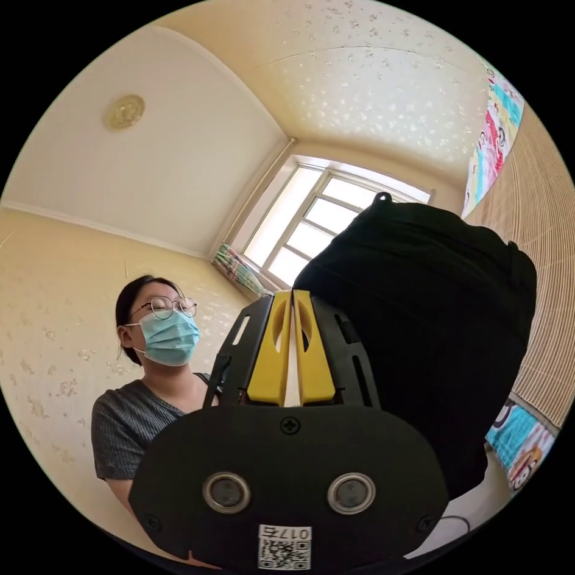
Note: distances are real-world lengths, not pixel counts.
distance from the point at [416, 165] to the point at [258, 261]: 2.9 metres.
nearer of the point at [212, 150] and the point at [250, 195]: The point at [212, 150].
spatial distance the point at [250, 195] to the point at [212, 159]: 1.0 metres.
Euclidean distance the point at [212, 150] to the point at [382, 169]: 2.5 metres.
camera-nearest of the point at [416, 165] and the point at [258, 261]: The point at [416, 165].
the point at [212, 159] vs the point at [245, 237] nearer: The point at [212, 159].
